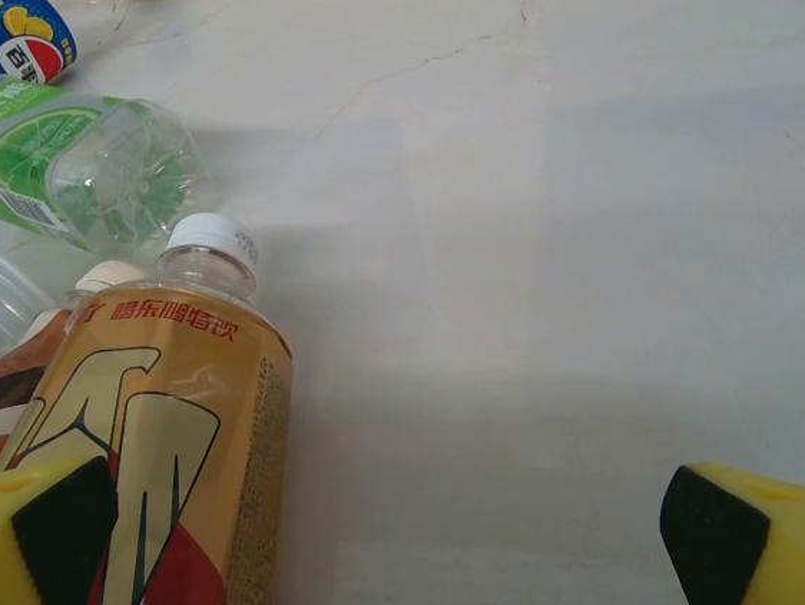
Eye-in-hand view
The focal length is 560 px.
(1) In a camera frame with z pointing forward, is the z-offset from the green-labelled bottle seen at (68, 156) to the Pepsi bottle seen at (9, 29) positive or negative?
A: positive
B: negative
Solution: A: positive
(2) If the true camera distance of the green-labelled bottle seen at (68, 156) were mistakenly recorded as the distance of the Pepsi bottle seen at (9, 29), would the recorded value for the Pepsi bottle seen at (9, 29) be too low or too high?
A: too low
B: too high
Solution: A: too low
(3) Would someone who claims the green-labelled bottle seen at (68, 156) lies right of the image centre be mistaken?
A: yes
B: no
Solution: A: yes
